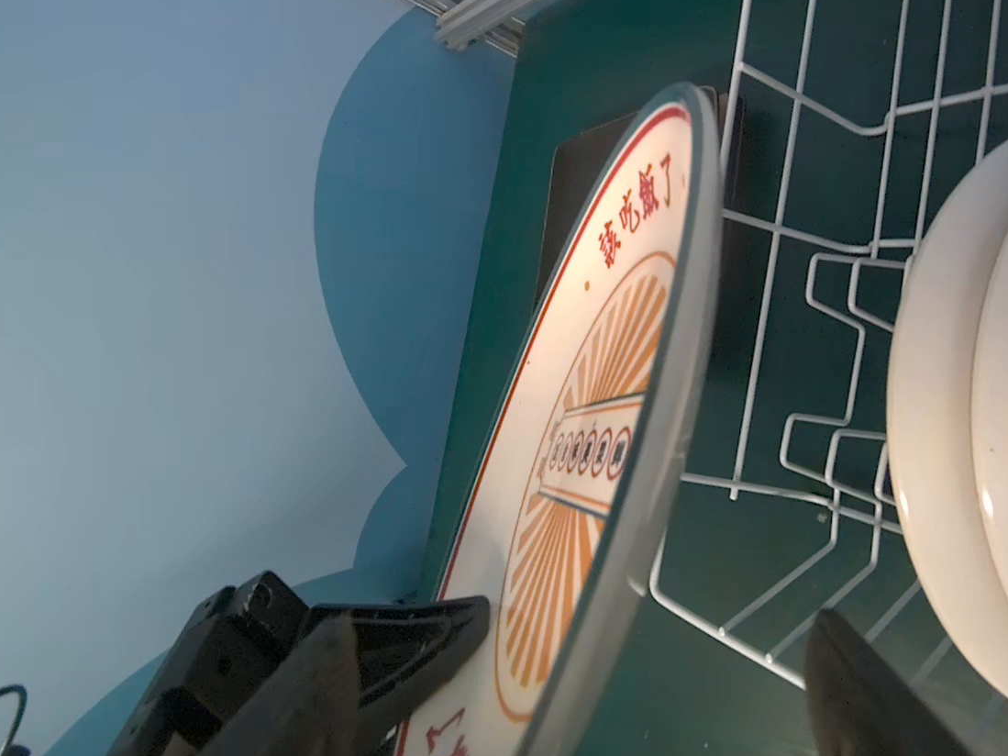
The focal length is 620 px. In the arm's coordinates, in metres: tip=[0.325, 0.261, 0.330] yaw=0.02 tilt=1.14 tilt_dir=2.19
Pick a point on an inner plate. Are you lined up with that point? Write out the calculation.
Inner plate: at (571, 498)
Spot straight below the gripper: (956, 595)
Error right in the picture ~ -0.074 m
Error up in the picture ~ 0.027 m
Picture right, in the arm's axes = (cos(yaw), sin(yaw)) = (cos(0.02), sin(0.02)) = (1.000, 0.020)
Picture up, in the arm's axes = (-sin(yaw), cos(yaw)) = (-0.020, 1.000)
Move = error right * picture right + error up * picture up = -0.074 * (1.000, 0.020) + 0.027 * (-0.020, 1.000) = (-0.075, 0.026) m
New position = tip + move = (0.325, 0.261) + (-0.075, 0.026) = (0.250, 0.287) m
Distance to move = sqrt((-0.075)**2 + 0.026**2) = 0.079 m
Lined up (within 0.02 m)? 0.079 >= 0.02, so no
